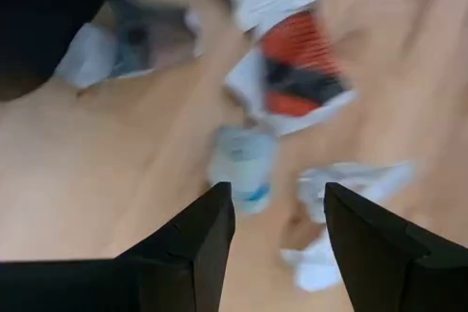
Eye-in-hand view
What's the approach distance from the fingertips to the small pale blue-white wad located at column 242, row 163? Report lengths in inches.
2.1
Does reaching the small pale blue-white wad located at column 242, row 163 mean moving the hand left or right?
left
